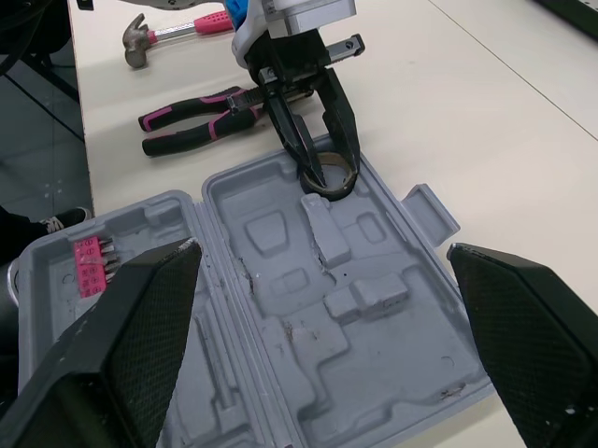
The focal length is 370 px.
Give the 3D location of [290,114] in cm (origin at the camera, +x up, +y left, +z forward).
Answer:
(8.0, 0.5, 26.0)

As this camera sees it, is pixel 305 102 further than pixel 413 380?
Yes

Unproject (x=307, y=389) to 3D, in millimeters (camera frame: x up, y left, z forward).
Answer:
(-85, -6, 190)

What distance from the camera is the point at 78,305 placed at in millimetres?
221

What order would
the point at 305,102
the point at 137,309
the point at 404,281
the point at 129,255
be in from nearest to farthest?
1. the point at 137,309
2. the point at 404,281
3. the point at 129,255
4. the point at 305,102

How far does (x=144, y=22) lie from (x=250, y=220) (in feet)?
1.07

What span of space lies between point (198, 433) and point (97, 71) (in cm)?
37.5

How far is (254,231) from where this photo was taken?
255mm

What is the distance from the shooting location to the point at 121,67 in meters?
0.39

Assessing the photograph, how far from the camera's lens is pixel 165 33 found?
0.40m

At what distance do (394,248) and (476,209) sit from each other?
7.5 centimetres

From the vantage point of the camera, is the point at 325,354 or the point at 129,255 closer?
the point at 325,354

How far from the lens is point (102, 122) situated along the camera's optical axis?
1.124ft

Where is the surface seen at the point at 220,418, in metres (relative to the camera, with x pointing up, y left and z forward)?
(-0.100, 0.040, 0.189)

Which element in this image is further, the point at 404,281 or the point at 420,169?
the point at 420,169

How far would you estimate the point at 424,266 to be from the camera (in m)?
0.23

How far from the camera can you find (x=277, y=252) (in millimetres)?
247

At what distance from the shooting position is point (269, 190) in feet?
0.90

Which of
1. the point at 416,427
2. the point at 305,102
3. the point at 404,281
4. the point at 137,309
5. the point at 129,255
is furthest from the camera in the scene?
the point at 305,102

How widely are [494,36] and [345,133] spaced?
0.803 ft

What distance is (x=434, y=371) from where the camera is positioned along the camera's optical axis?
0.20 metres

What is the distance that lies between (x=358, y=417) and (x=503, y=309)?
0.14 metres
